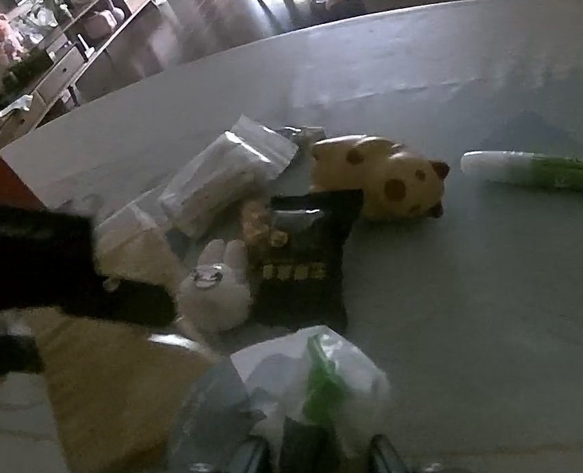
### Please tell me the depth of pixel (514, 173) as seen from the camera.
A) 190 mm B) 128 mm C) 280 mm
C) 280 mm

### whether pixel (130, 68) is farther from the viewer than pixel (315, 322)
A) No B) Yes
B) Yes

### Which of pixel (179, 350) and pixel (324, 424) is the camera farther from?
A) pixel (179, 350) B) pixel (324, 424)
A) pixel (179, 350)

